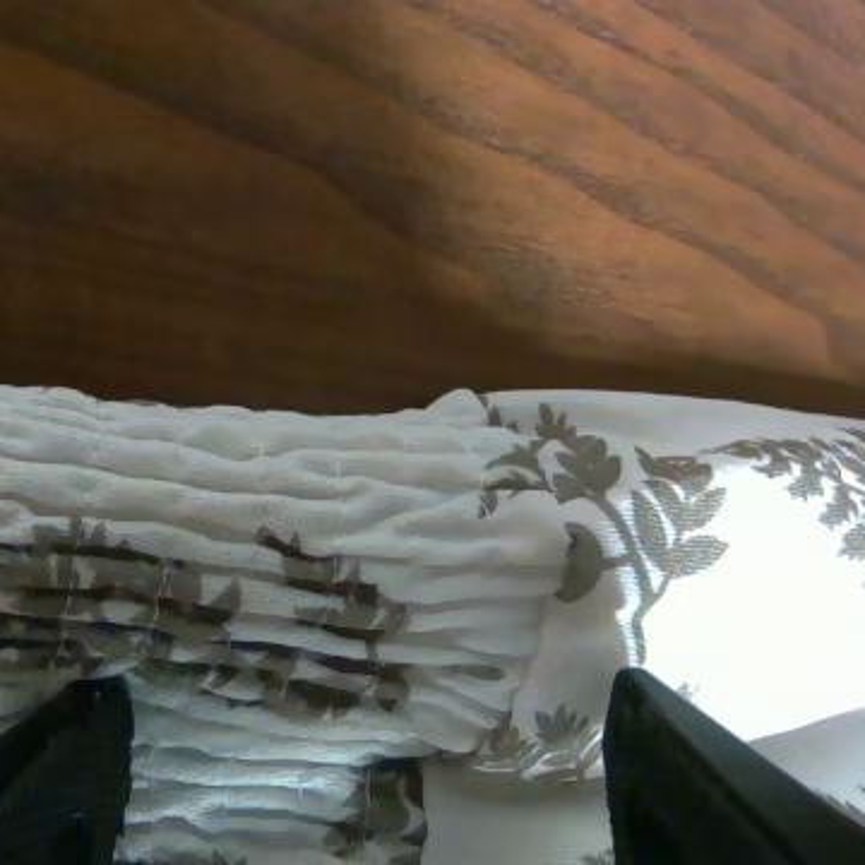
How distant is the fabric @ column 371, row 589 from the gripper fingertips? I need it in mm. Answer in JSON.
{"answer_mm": 16}
